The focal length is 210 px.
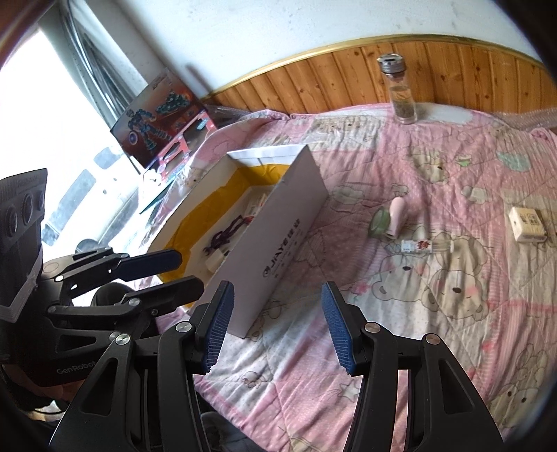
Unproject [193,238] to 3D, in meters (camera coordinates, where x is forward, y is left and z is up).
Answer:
(0.449, 0.180, -0.017)

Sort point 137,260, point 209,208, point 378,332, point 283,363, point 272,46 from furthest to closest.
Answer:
point 272,46, point 209,208, point 283,363, point 137,260, point 378,332

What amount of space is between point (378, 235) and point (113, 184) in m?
5.169

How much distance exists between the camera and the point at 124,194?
3.842 metres

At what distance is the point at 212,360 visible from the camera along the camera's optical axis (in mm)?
73

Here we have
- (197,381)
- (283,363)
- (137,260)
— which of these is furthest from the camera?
(197,381)

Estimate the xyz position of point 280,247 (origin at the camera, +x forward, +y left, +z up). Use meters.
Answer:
(0.319, -0.007, -0.024)

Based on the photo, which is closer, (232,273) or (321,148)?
(232,273)

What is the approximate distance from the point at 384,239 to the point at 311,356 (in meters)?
0.199

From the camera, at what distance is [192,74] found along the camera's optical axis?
2.570 feet

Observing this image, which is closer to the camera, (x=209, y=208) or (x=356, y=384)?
(x=356, y=384)

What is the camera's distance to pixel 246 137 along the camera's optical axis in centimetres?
77.7

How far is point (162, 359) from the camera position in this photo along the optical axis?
0.186 feet

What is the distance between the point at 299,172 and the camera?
324mm

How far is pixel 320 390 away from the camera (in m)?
0.207

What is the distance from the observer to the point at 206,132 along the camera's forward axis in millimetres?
787

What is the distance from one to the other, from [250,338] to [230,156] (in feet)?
1.269

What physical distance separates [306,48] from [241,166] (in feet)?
1.469

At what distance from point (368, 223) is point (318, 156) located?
0.256 metres

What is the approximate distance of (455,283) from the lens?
0.201 meters

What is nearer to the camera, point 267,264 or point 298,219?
point 267,264

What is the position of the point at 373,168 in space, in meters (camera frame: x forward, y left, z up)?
(0.397, -0.203, 0.130)

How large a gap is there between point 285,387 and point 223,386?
0.327 ft
